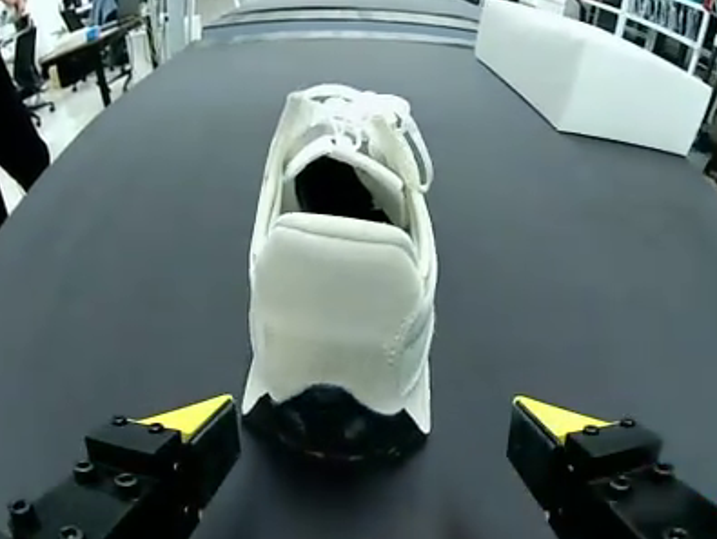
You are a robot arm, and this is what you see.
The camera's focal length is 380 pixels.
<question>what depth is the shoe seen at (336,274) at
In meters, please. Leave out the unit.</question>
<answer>0.101</answer>
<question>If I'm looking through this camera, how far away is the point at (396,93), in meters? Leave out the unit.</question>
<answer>0.488</answer>
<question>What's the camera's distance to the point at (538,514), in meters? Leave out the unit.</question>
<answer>0.141</answer>
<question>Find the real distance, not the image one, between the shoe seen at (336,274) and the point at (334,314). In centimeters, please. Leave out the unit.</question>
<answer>1.3</answer>
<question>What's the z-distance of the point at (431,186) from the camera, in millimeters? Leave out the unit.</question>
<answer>325</answer>
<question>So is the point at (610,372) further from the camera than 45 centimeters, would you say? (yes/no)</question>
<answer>No.</answer>
